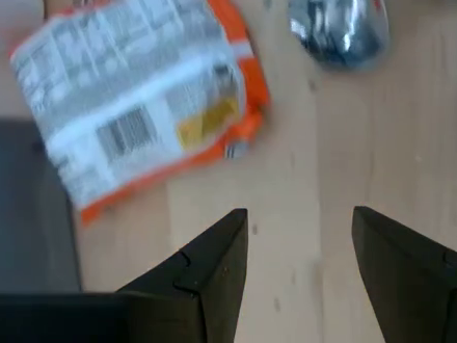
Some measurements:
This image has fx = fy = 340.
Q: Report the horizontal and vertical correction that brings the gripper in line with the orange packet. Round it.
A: 0.07 meters left, 0.03 meters up.
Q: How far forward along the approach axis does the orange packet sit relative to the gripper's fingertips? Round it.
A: 0.07 meters.
